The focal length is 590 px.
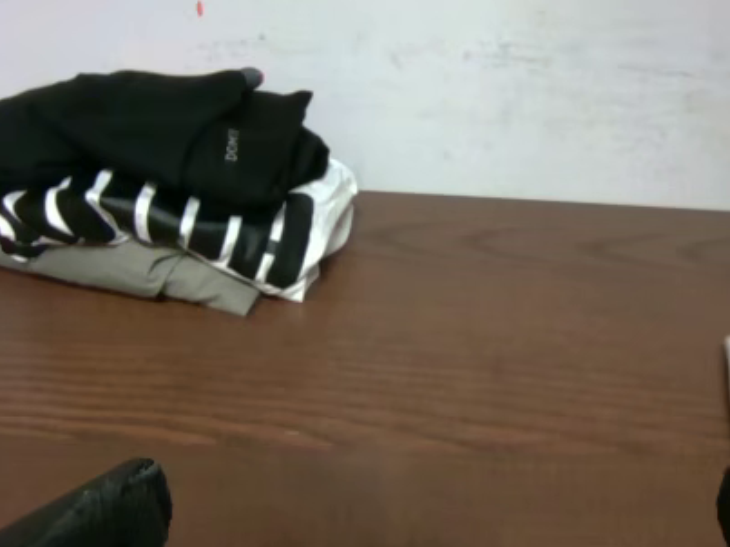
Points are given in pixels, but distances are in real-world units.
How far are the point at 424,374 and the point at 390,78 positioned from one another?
31.4cm

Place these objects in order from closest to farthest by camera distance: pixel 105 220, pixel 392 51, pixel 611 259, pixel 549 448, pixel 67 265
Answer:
pixel 549 448
pixel 105 220
pixel 67 265
pixel 611 259
pixel 392 51

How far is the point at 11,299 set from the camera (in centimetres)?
44.8

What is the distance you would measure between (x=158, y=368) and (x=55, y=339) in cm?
7.8

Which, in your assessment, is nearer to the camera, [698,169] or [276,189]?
[276,189]

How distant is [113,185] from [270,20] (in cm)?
23.9

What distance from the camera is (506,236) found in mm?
537

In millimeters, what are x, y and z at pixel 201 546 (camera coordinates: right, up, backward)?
(-72, -123, -275)

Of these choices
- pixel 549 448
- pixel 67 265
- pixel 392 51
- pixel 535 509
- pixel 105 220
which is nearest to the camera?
pixel 535 509

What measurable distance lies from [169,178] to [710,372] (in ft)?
1.244

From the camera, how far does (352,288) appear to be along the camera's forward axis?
0.460 meters

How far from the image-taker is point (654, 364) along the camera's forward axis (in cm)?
37.6

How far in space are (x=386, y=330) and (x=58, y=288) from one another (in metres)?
0.242

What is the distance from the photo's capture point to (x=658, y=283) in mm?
467

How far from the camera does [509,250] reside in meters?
0.513

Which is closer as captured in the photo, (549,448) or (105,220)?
(549,448)

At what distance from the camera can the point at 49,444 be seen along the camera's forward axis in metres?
0.330

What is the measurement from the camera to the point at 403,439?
327mm

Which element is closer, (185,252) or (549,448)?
(549,448)

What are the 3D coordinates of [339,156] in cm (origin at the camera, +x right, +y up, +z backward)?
(-2.3, 11.8, -60.8)

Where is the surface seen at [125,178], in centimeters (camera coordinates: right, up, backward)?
(-15.3, 6.2, -40.7)

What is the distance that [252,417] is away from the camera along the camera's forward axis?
13.54 inches

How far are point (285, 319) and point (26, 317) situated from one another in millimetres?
171
